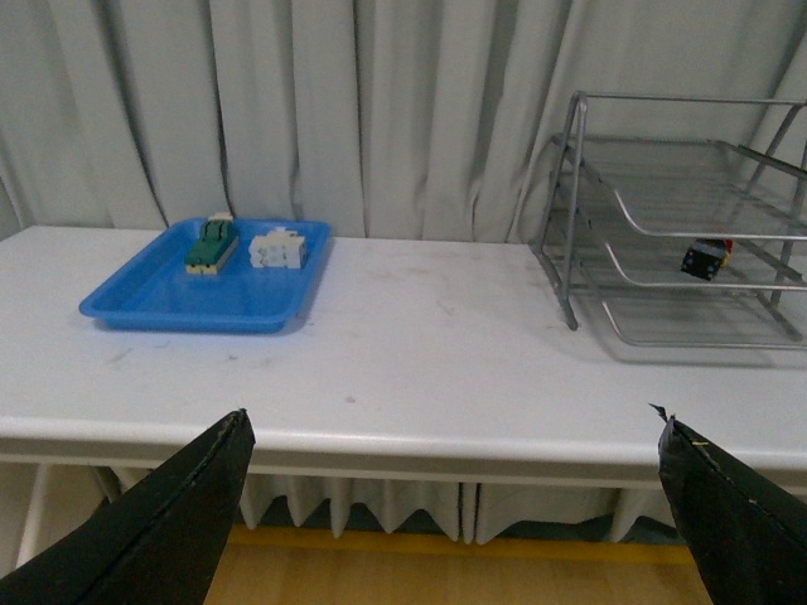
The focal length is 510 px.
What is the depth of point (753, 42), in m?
0.661
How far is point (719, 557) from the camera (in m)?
0.083
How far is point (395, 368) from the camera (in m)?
0.542
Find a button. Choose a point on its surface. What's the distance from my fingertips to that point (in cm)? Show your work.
Where the fingertips would meet: pixel (447, 416), depth ≈ 10.2 cm
Button: pixel (704, 261), depth ≈ 63.0 cm
Ahead = object depth − fingertip depth = 63.0 − 10.2 = 52.8 cm
Right of the fingertips ≈ 37.0 cm
Down from the fingertips ≈ -8.3 cm
Distance = √(ahead² + right² + down²) = √(52.8² + 37.0² + (-8.3)²) = 65.0 cm
